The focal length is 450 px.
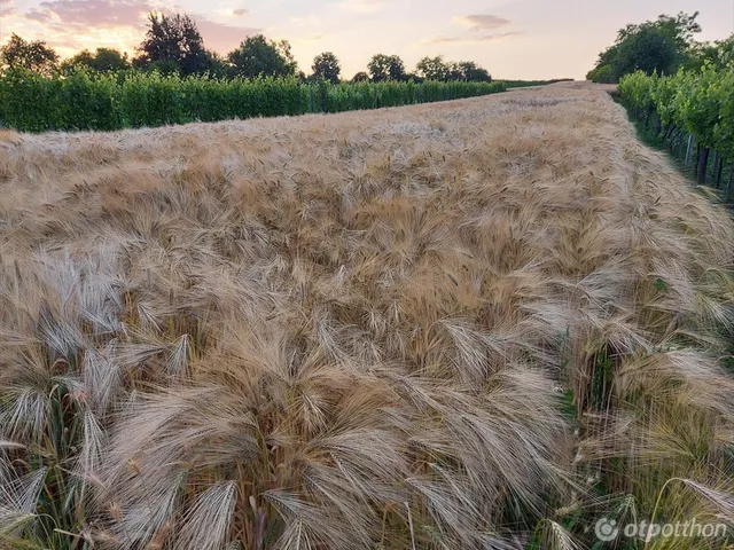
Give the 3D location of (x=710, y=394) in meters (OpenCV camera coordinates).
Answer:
(1.12, 0.39, 1.46)

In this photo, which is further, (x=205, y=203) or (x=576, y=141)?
(x=576, y=141)

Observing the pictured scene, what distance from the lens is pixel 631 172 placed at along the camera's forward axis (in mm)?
4629

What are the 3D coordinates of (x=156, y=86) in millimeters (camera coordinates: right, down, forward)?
(-9706, -8701, 20656)

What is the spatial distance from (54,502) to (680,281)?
271 cm

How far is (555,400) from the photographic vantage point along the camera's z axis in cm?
148

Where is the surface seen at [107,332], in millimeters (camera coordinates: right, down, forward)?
(-1008, 225, 1737)

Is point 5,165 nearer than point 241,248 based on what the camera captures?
No

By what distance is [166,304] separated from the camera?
1860mm

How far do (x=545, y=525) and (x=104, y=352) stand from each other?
1.49 m

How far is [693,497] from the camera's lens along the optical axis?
1210 mm

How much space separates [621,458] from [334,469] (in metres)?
0.96

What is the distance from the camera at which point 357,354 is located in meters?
1.62

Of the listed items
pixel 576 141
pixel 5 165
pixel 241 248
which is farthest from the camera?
pixel 576 141

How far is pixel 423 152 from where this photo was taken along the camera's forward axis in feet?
19.1

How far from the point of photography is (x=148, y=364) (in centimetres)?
161

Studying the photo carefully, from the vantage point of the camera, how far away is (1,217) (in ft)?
10.8

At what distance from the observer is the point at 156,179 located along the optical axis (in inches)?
161

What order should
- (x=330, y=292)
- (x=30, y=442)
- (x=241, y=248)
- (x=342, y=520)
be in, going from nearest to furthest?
(x=342, y=520) < (x=30, y=442) < (x=330, y=292) < (x=241, y=248)

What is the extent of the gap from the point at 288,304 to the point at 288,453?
0.83m

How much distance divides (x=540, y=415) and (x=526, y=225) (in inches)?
69.2

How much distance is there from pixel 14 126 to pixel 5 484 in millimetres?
21208

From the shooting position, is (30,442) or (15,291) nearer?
(30,442)
